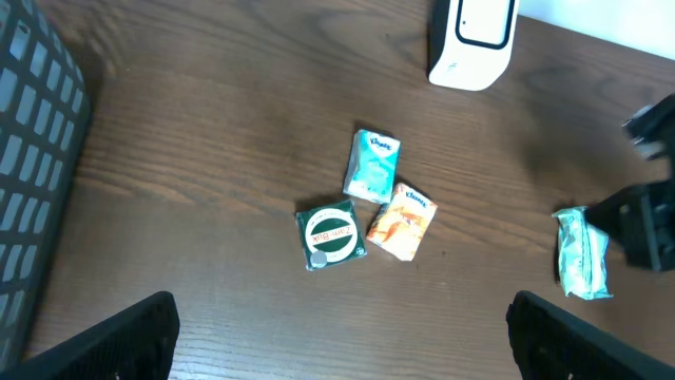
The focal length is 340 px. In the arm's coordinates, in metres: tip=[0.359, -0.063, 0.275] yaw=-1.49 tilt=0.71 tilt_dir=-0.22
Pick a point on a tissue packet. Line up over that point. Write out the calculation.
Tissue packet: pixel (371, 170)
Going straight down, the gripper lands at: (273, 278)
Offset right in the image ≈ 0.098 m
Offset up in the image ≈ 0.115 m
Image right, in the arm's axes = (cos(yaw), sin(yaw)) = (cos(-1.49), sin(-1.49)) = (0.081, -0.997)
Image up, in the arm's axes = (-sin(yaw), cos(yaw)) = (0.997, 0.081)
Move = offset right · image right + offset up · image up = 0.098 · (0.081, -0.997) + 0.115 · (0.997, 0.081) = (0.123, -0.088) m
Target = tip + move = (0.359, -0.063) + (0.123, -0.088) = (0.482, -0.151) m
Distance to move = √(0.123² + (-0.088)²) = 0.151 m
Lined up already (within 0.02 m)? 0.151 ≥ 0.02, so no
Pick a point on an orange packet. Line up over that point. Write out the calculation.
Orange packet: pixel (399, 227)
Going straight down, the gripper lands at: (273, 278)
Offset right in the image ≈ 0.130 m
Offset up in the image ≈ 0.055 m
Image right, in the arm's axes = (cos(yaw), sin(yaw)) = (cos(-1.49), sin(-1.49)) = (0.081, -0.997)
Image up, in the arm's axes = (-sin(yaw), cos(yaw)) = (0.997, 0.081)
Move = offset right · image right + offset up · image up = 0.130 · (0.081, -0.997) + 0.055 · (0.997, 0.081) = (0.065, -0.125) m
Target = tip + move = (0.359, -0.063) + (0.065, -0.125) = (0.424, -0.188) m
Distance to move = √(0.065² + (-0.125)²) = 0.141 m
Lined up already (within 0.02 m)? 0.141 ≥ 0.02, so no
